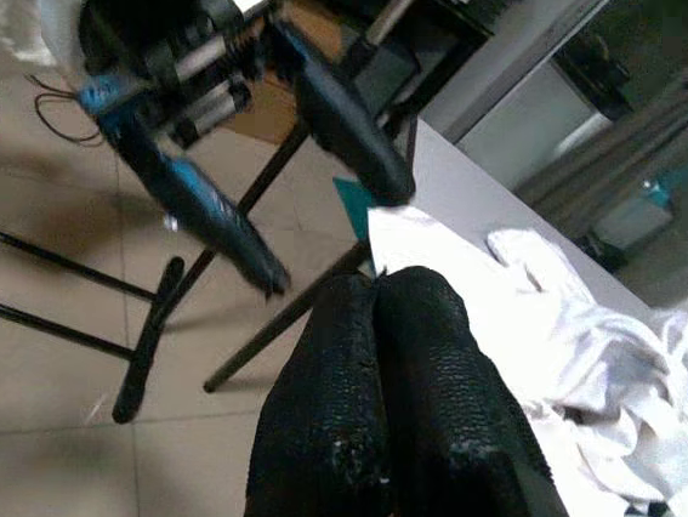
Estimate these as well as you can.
the spot at (637, 431) distance to camera (centimeters): 34.9
more distant: the spot at (237, 92) or the spot at (101, 412): spot at (101, 412)
point-to-point distance the spot at (237, 92)–the spot at (677, 456) (centimeters): 37.5
